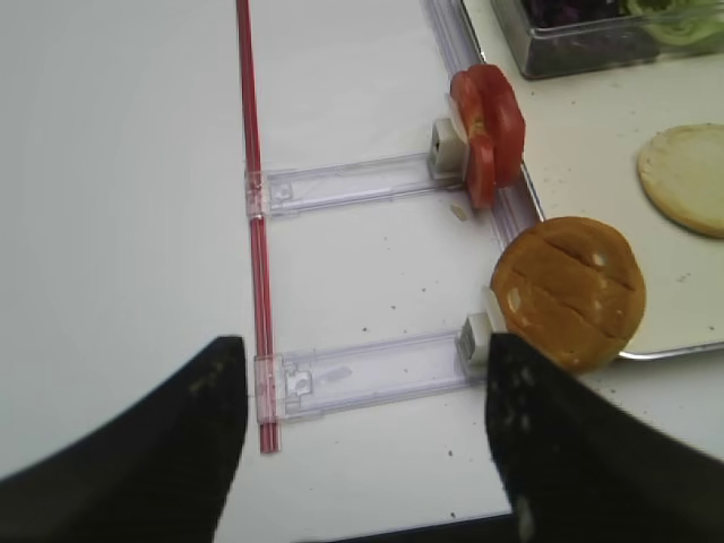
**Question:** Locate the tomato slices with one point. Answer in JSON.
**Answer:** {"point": [489, 132]}

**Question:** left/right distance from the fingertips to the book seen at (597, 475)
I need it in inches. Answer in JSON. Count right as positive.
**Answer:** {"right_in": null}

